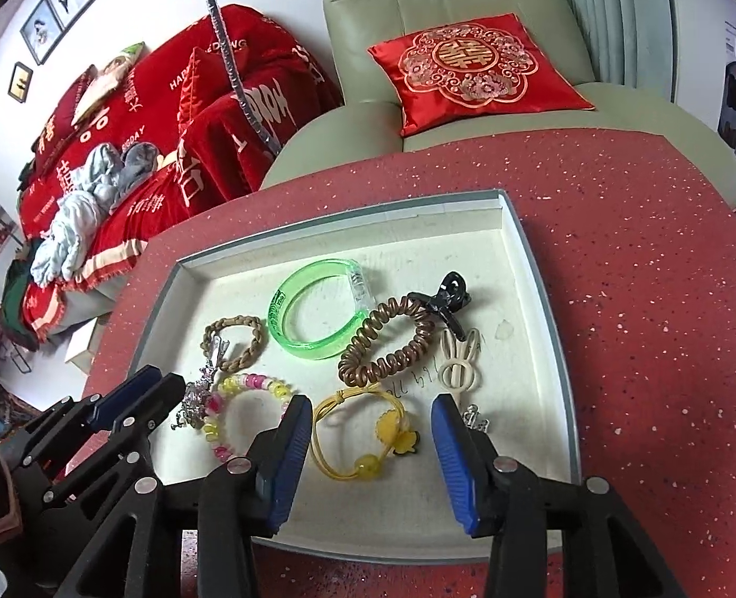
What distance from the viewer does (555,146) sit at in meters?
0.275

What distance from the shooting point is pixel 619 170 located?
0.231 meters

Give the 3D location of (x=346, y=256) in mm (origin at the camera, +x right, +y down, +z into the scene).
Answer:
(-16, -33, 249)

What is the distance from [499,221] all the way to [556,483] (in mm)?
189

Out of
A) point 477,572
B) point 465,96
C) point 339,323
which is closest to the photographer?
point 477,572

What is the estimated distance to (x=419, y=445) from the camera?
0.494ft

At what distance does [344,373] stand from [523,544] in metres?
0.134

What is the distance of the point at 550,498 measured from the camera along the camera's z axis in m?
0.064

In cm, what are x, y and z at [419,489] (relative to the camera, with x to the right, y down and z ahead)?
(2.5, 9.2, 13.7)

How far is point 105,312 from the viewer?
116.4 centimetres

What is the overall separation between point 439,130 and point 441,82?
0.375 feet

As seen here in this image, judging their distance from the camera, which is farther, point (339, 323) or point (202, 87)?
point (202, 87)

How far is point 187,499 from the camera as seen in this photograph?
0.064m

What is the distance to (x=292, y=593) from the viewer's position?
4.59 inches

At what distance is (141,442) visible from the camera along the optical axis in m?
0.118

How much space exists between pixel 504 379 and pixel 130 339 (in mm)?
370

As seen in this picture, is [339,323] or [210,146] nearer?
[339,323]
